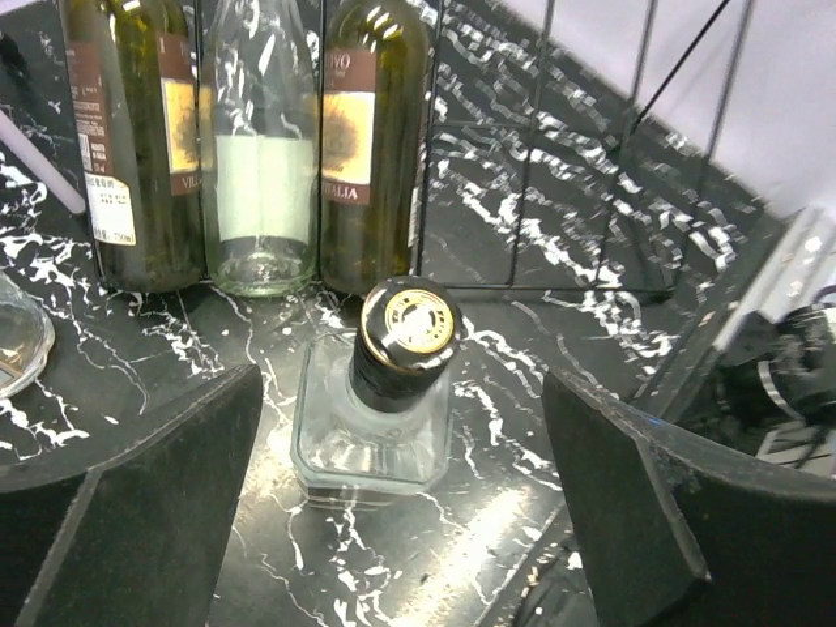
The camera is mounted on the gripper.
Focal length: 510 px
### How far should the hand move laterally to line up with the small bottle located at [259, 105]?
Best guess: 10.2 centimeters left.

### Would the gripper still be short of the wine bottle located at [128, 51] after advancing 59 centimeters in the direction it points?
nope

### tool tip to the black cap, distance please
1.8 centimeters away.

